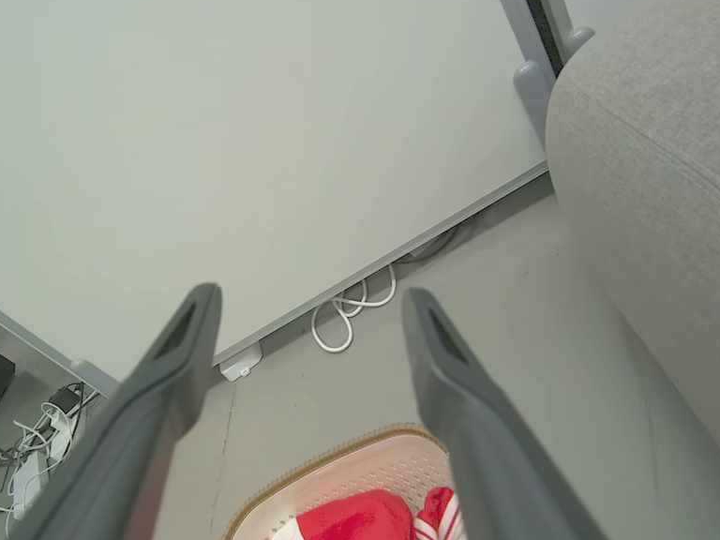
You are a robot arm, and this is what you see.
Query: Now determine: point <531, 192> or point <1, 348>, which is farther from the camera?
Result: point <1, 348>
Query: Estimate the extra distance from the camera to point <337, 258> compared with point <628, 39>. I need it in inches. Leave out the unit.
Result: 17.6
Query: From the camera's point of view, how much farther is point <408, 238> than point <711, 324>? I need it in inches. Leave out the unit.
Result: 21.6
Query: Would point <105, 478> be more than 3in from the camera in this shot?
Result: No.
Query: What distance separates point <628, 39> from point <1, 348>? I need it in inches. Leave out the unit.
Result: 113.7
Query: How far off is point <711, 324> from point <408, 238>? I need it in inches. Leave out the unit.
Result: 22.3
